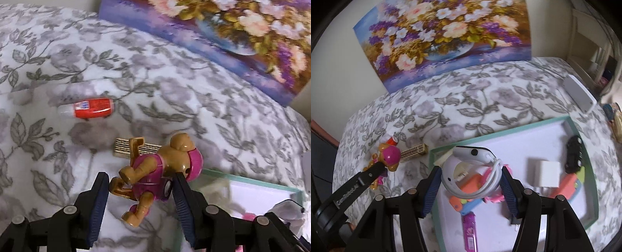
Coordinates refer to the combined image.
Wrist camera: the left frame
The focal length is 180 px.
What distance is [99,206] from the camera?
0.08m

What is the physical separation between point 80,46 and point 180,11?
0.23 m

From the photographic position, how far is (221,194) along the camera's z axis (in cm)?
20.6

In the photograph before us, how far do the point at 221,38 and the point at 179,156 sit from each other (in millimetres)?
357

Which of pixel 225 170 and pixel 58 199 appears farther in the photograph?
pixel 225 170

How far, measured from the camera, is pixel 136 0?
326 mm

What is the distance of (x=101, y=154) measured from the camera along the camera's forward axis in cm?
21.4

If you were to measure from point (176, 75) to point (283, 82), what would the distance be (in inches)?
12.70

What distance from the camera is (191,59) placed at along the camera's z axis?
0.38m

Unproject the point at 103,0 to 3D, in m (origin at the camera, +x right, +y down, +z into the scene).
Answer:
(-0.114, -0.302, 0.329)

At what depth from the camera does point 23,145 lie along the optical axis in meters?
0.18

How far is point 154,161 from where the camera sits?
0.361ft

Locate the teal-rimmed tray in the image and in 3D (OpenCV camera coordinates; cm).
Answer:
[255,181], at (15.8, 8.5, 23.6)

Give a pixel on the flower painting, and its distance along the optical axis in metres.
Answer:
(220, 6), 0.301 metres

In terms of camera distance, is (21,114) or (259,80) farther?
(259,80)

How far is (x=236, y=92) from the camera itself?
37.2cm

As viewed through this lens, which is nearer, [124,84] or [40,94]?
[40,94]

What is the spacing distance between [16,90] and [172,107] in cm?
26.0

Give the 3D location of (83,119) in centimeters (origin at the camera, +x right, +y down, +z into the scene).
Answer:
(-9.9, -0.9, 22.8)
